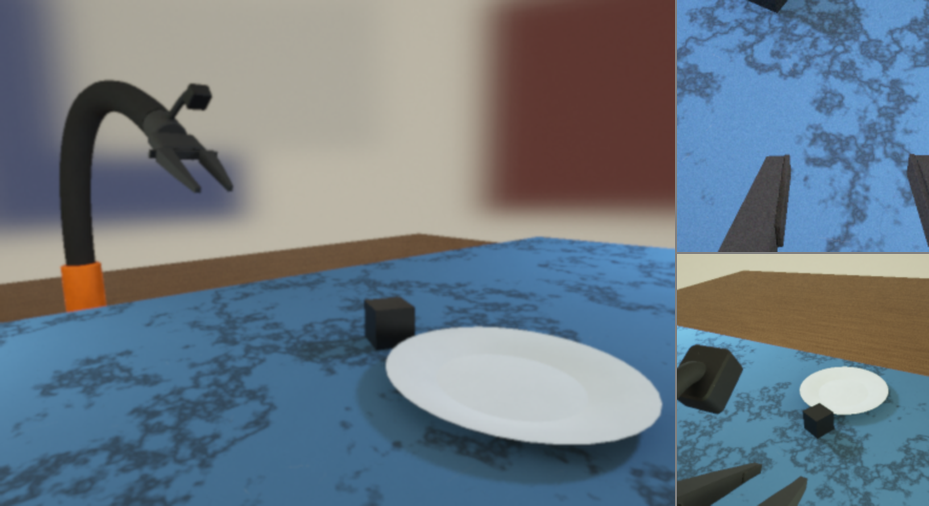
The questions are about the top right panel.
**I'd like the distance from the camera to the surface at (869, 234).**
33 centimeters.

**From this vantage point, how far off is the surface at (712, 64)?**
42 centimeters.

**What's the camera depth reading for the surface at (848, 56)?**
41 centimeters.

